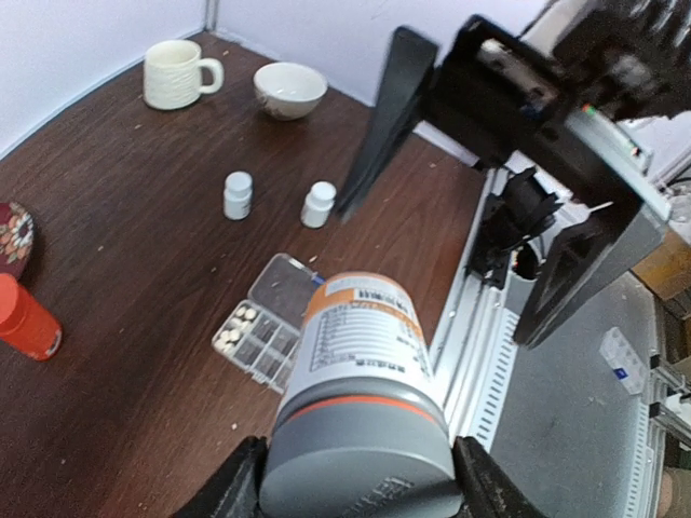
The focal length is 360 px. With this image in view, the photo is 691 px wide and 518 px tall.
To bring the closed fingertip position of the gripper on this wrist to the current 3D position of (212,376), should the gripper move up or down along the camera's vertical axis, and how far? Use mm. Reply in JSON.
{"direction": "down", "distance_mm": 58}

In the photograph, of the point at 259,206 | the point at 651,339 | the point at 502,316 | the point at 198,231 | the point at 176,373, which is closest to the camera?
the point at 176,373

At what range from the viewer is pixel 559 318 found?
133mm

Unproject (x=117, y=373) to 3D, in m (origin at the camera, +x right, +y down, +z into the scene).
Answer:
(-0.251, 0.109, 0.315)

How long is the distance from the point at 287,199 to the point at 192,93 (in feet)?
0.859

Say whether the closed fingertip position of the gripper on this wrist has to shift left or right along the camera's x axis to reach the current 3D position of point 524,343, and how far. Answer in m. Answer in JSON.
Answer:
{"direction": "right", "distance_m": 0.070}

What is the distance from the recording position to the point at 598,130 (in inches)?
4.66

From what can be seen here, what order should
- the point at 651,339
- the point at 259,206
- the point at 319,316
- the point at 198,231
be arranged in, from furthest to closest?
the point at 651,339
the point at 259,206
the point at 198,231
the point at 319,316

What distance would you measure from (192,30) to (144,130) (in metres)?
0.391

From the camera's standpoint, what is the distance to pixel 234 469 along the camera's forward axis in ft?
0.243

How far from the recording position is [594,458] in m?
0.431

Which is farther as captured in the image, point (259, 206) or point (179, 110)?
point (179, 110)

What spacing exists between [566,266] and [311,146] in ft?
1.563

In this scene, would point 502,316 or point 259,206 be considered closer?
point 259,206

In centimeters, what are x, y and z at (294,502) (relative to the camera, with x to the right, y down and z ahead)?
(-1.5, 5.5, 7.4)

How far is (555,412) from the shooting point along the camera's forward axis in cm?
45.0

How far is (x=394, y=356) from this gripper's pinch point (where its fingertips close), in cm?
3.1

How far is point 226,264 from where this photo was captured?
0.416 meters

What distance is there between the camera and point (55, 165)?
396 mm

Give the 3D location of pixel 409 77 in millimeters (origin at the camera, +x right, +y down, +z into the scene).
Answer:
(21, -74, 124)

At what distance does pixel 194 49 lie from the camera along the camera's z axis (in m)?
0.476

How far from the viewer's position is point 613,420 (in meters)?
0.476

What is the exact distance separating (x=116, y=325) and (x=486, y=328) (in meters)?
0.471

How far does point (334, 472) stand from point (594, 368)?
62.0 cm

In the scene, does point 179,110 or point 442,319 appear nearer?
point 442,319

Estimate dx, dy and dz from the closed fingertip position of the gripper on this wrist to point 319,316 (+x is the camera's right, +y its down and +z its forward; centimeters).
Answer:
(-1.4, -3.6, 3.7)

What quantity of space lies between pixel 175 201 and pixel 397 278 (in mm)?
315
